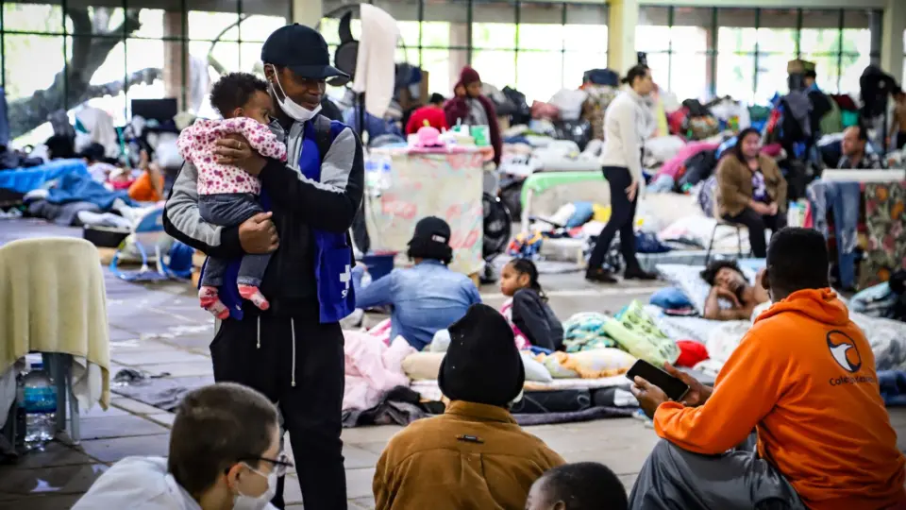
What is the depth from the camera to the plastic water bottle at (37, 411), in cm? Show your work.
Edges: (39, 362), (39, 449)
Real size across the line of sight ≈ 39.0 cm
Size in pixels = 449 - 362 = 87 px
Focal length ≈ 1280 px
Depth = focal length × real size / size in pixels = 1280 × 39.0 / 87 = 573.8 cm
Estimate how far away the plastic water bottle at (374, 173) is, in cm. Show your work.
Edges: (374, 153), (374, 192)
Real size across the line of sight ≈ 29.1 cm
Size in pixels = 192 - 153 = 39 px
Depth = focal length × real size / size in pixels = 1280 × 29.1 / 39 = 955.1 cm
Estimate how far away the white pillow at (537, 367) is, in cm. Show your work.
Edges: (520, 351), (551, 380)
Real size across the line of sight ≈ 21.6 cm
Size in pixels = √((551 - 520)² + (380 - 351)²) = 42 px
Depth = focal length × real size / size in pixels = 1280 × 21.6 / 42 = 658.3 cm
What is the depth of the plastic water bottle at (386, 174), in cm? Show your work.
Edges: (385, 159), (385, 189)
Real size across the line of sight ≈ 22.2 cm
Size in pixels = 189 - 159 = 30 px
Depth = focal length × real size / size in pixels = 1280 × 22.2 / 30 = 947.2 cm
